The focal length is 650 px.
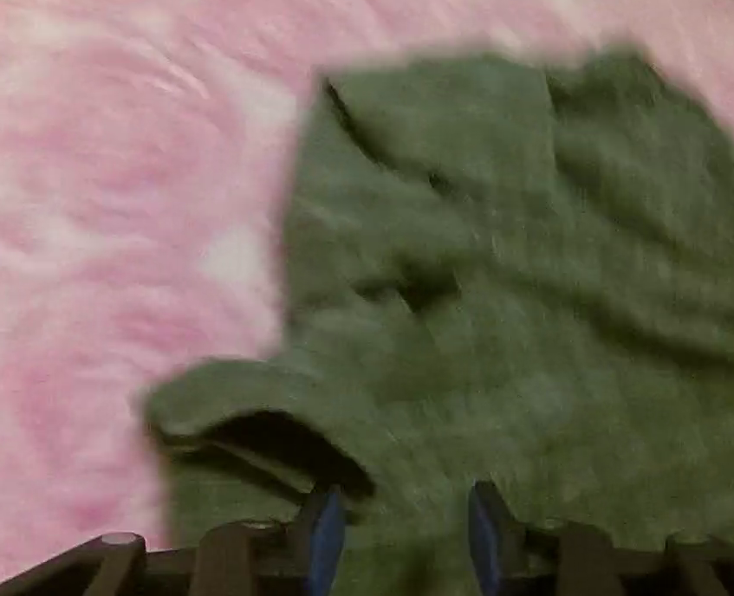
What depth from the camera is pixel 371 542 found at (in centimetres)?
19.3

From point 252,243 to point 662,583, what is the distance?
0.735ft

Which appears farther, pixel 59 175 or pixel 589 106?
pixel 589 106

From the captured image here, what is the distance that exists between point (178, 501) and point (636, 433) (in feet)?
0.58

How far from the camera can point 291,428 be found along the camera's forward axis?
202 mm

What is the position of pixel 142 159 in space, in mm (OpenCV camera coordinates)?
(-106, -66, 288)

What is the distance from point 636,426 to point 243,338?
6.38 inches

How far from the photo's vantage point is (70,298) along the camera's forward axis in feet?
0.78

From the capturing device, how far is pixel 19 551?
0.18 meters

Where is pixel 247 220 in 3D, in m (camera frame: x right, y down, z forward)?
(-0.053, -0.035, 0.283)

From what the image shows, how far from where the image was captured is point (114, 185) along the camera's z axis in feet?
0.90

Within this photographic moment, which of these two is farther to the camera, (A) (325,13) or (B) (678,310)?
(A) (325,13)

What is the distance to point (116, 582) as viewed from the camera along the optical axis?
3.11 inches

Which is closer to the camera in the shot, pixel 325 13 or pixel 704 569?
pixel 704 569

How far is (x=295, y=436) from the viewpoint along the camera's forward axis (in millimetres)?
202

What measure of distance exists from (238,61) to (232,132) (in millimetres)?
62

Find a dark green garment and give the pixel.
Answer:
[533,305]

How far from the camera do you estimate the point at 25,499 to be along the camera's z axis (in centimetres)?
18.9
